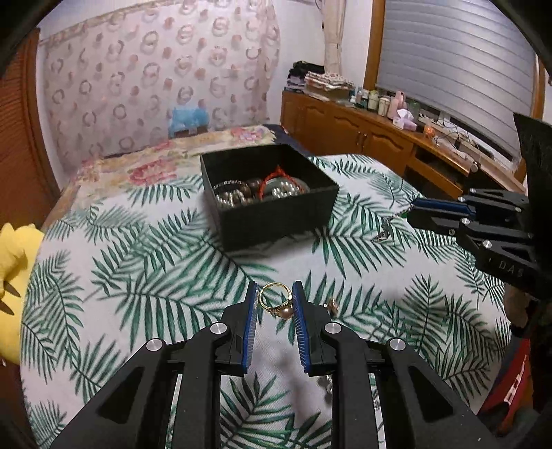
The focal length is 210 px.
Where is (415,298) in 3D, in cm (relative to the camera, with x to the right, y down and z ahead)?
(15.0, 6.8, 18.5)

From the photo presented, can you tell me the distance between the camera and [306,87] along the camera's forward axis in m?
1.582

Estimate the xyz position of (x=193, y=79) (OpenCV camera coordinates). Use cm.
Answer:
(-74.2, -140.0, 142.7)

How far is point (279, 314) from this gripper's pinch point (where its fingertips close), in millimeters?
41

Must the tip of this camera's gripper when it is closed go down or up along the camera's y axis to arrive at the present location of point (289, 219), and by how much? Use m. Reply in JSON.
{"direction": "up", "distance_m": 0.051}

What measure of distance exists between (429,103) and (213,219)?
1775 millimetres

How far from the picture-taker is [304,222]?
22.9 cm

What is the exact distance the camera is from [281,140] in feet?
4.095

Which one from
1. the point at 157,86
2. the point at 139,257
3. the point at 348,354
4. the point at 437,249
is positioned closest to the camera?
the point at 348,354

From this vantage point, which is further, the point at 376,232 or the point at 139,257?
the point at 376,232

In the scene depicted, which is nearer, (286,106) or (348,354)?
(348,354)

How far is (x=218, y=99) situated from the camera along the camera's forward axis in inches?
65.12

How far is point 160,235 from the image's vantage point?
0.220 meters

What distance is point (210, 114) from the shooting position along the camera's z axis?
1720 millimetres

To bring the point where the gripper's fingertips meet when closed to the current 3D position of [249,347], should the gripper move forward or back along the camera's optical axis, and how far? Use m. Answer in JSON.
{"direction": "back", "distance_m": 0.054}

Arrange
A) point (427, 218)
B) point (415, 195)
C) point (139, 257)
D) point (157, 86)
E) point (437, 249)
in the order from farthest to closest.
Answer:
1. point (157, 86)
2. point (415, 195)
3. point (437, 249)
4. point (139, 257)
5. point (427, 218)

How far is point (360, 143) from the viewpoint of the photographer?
4.324ft

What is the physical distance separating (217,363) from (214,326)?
1.8 centimetres

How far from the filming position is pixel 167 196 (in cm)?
27.4

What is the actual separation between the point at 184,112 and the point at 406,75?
195.7 centimetres

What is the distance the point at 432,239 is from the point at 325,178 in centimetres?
19.2

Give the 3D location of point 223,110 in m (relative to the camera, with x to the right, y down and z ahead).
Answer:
(-0.507, -1.194, 1.745)

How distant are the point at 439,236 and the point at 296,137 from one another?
1966mm

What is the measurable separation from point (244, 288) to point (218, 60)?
2085 mm

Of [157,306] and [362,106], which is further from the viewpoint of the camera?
[362,106]

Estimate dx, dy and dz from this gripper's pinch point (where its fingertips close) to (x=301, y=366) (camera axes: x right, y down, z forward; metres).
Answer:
(0.020, 0.065, 0.008)

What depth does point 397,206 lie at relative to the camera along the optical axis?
0.993 ft
